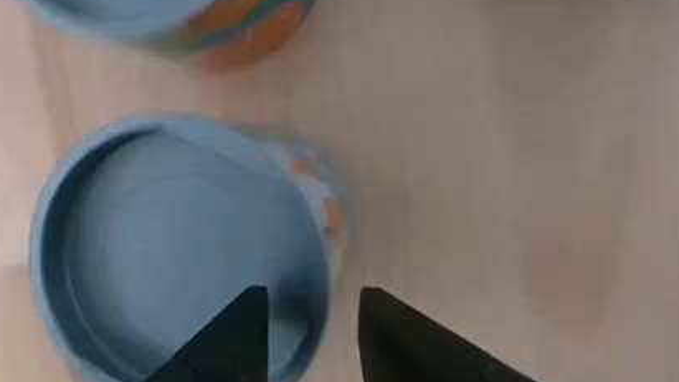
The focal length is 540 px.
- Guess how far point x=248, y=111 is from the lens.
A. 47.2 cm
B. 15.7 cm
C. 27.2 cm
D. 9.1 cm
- B. 15.7 cm
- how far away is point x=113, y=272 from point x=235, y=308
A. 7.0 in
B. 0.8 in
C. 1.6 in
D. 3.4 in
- C. 1.6 in
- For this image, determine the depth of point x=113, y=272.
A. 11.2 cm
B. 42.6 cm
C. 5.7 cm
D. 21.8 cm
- A. 11.2 cm
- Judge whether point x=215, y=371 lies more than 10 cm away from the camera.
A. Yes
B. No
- B. No
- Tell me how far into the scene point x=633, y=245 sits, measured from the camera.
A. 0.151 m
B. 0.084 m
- A. 0.151 m
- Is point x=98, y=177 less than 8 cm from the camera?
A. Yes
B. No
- B. No
